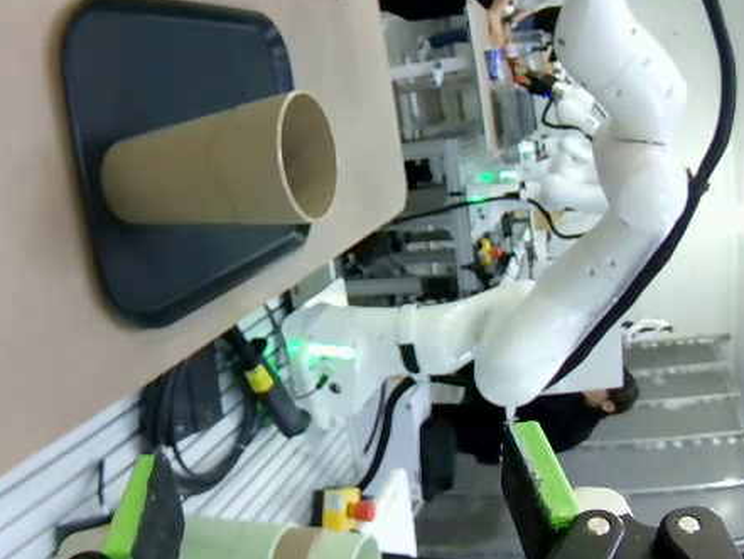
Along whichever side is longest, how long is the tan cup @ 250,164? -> 167 millimeters
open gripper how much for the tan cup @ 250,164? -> 72 millimeters
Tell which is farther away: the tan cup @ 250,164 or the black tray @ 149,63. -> the black tray
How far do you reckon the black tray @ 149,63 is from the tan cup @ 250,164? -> 190 millimeters
